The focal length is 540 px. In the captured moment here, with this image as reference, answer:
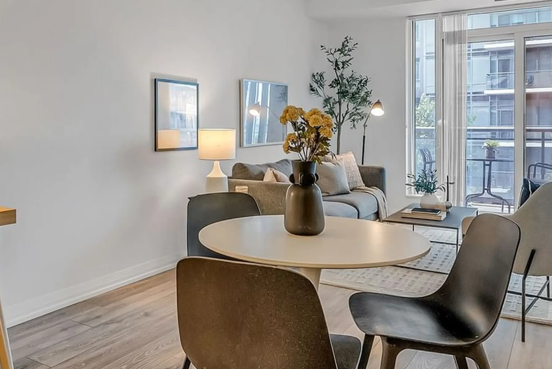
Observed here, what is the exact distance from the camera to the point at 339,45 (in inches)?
279

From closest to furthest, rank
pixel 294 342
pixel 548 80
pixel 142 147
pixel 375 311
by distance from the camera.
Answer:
pixel 294 342 → pixel 375 311 → pixel 142 147 → pixel 548 80

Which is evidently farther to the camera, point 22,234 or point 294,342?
point 22,234

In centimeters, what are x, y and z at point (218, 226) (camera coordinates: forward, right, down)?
(240, -26, 18)

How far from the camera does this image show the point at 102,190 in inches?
147

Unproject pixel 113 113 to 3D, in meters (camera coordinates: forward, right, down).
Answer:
(3.76, -1.17, -0.51)

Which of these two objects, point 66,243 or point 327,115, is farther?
point 66,243

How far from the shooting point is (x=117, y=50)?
375 cm

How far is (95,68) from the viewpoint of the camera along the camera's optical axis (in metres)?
3.58

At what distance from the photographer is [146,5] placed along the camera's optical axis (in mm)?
4008

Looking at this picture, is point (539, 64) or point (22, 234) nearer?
point (22, 234)

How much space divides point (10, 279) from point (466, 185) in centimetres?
525

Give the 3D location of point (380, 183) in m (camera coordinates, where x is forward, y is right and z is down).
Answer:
(6.14, 1.11, -0.04)

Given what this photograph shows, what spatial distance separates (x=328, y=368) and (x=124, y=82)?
294 centimetres

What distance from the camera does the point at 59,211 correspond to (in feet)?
11.2

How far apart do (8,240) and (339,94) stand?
462cm

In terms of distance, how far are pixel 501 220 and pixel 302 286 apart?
111 cm

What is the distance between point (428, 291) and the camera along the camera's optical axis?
159 inches

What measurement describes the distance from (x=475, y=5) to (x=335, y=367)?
18.5ft

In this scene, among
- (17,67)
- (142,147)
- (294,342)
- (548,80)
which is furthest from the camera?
(548,80)

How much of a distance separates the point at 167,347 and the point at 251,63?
327 centimetres

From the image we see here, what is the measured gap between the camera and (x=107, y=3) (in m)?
3.63

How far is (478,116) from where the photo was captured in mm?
6583
